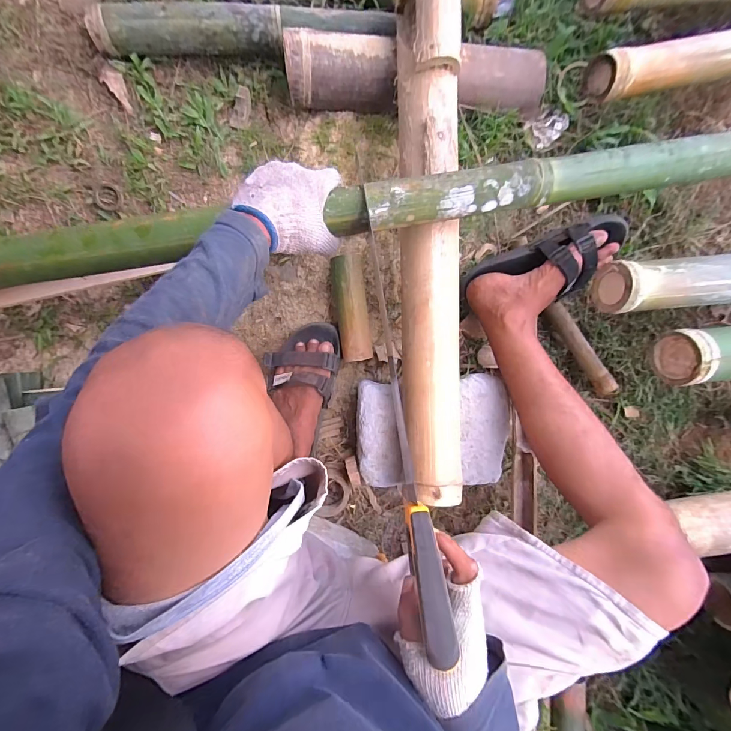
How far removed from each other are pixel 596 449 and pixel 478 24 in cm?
78.0

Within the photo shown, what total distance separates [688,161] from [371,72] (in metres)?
0.473

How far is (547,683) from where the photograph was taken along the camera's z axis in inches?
15.46

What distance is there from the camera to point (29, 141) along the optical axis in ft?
1.934

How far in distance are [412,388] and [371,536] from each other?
0.327m

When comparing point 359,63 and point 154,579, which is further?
point 359,63

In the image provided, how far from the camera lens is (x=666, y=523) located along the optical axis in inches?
16.83

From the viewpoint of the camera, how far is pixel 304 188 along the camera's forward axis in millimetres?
412

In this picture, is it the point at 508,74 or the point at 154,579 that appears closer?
the point at 154,579

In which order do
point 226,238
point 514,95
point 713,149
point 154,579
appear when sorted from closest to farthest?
point 154,579
point 226,238
point 713,149
point 514,95

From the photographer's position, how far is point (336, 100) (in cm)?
60.7

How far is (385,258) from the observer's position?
2.114 feet

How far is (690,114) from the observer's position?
65.3cm

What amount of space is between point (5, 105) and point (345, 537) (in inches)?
35.88

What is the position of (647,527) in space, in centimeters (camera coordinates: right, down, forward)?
(32.8, 18.9, 41.6)

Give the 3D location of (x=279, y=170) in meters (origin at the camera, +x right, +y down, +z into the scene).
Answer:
(-0.100, -0.227, 0.415)

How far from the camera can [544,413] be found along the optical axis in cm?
52.6

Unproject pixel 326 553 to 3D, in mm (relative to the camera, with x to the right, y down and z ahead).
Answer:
(-50, 239, 453)

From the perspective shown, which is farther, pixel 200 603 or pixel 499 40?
pixel 499 40

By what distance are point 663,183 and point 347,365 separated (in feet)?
1.768

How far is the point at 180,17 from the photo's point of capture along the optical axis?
571 mm

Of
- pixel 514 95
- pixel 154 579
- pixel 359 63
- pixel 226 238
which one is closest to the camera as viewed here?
pixel 154 579

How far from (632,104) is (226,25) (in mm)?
743
